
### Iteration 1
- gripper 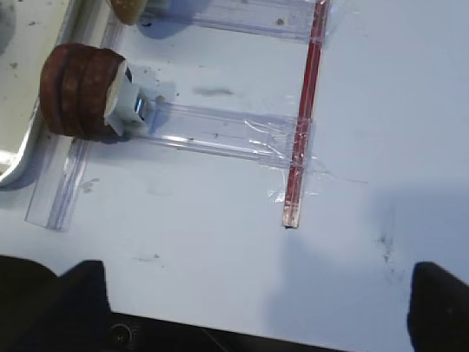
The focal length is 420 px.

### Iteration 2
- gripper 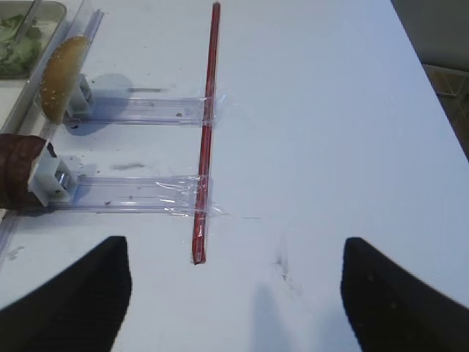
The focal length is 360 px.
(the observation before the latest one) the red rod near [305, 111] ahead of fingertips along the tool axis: 9.2 in.
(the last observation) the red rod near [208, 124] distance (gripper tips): 11.3 in.
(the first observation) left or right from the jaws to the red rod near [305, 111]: Right.
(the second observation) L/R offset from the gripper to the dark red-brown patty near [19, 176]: Left: 6.7 in.
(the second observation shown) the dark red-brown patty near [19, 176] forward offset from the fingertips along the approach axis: 6.4 in.
